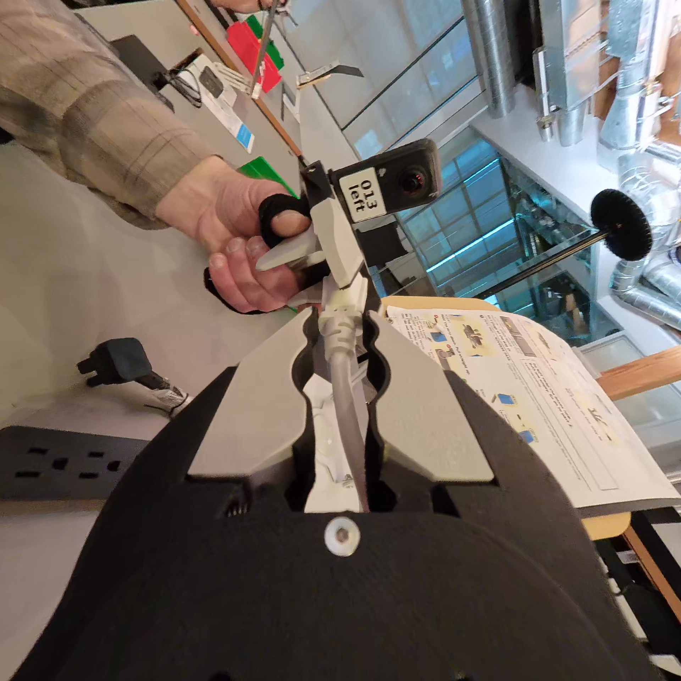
In this photo, of pixel (604, 87) and pixel (597, 510), the one closer to the camera is pixel (597, 510).
In the real scene, pixel (573, 280) and pixel (392, 171) are separated by 4.95 m, point to point.
From the look of it, pixel (331, 137) is 4.57 m from the camera.
The camera's distance to pixel (392, 171) comes out to 0.23 m.
Weighing pixel (250, 228) against pixel (573, 280) for camera distance, the nearer is pixel (250, 228).
The straight-line distance between pixel (604, 87) and pixel (597, 510) is 4.59 m.
